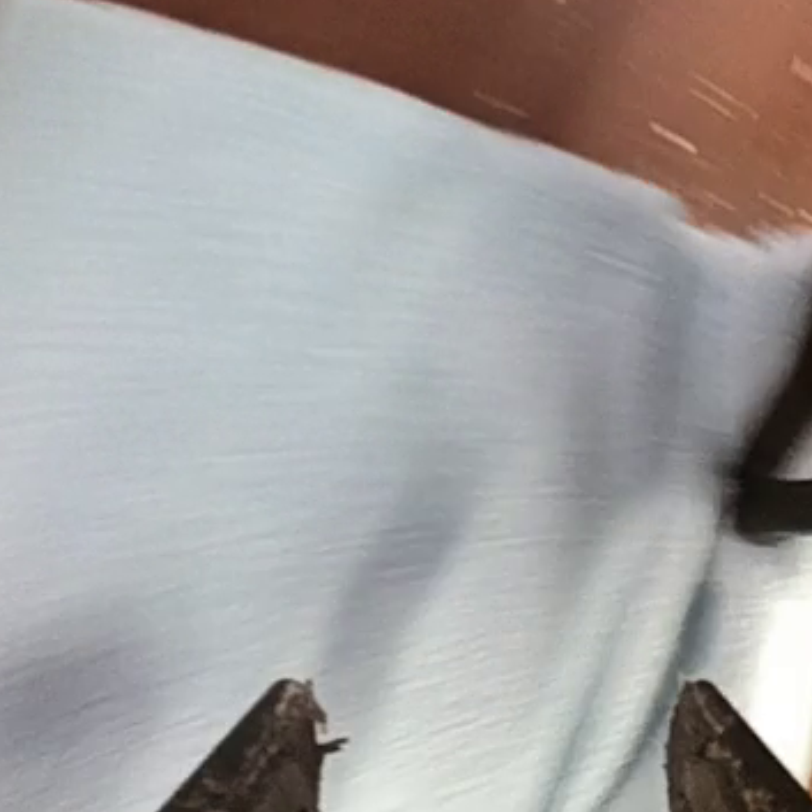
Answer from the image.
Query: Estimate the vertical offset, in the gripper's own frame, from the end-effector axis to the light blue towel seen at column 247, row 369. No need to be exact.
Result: Offset is 2 cm up.
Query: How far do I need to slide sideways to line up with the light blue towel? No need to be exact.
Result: Something like 4 cm left.
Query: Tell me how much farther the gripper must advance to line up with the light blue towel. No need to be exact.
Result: The light blue towel is 6 cm ahead.
